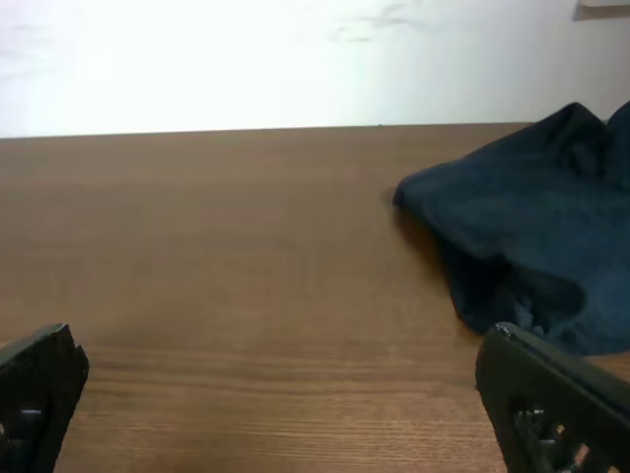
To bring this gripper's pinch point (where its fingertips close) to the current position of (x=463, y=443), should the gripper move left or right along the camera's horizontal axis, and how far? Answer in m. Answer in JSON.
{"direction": "right", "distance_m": 0.091}

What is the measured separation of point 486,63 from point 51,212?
1.822ft

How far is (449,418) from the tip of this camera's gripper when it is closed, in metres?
0.198

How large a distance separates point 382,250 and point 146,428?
0.770 ft

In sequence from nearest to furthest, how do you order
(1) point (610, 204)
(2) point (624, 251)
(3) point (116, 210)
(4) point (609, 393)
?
(4) point (609, 393)
(2) point (624, 251)
(1) point (610, 204)
(3) point (116, 210)

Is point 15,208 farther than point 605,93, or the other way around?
point 605,93

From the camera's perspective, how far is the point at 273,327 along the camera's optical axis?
0.311 metres

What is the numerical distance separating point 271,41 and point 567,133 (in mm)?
350

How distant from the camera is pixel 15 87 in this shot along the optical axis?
21.79 inches

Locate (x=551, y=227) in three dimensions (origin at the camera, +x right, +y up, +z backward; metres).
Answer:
(0.159, 0.006, -0.300)

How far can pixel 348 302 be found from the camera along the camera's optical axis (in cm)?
33.2

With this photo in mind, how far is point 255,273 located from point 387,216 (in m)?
0.149

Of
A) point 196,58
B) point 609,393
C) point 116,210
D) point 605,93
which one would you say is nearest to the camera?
point 609,393

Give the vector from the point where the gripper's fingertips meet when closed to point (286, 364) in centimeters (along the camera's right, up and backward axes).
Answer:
(-1.1, -5.1, -19.1)

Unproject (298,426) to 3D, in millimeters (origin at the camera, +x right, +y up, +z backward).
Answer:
(-10, -112, -251)

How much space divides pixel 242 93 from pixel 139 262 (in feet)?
0.996

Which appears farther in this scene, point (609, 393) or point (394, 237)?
point (394, 237)

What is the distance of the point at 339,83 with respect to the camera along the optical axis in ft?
1.875

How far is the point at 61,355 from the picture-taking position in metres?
0.085

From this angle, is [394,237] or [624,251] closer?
[624,251]

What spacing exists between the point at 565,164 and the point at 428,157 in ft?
0.493

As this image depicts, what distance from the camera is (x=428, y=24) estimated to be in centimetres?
53.3

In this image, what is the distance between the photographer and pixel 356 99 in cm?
58.5

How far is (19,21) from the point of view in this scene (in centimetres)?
50.5

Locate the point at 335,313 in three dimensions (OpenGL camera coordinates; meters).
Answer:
(0.014, -0.058, -0.323)

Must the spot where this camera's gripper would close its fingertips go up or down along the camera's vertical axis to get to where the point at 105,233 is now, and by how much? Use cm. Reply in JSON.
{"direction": "up", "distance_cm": 3.8}

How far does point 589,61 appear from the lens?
0.570 metres
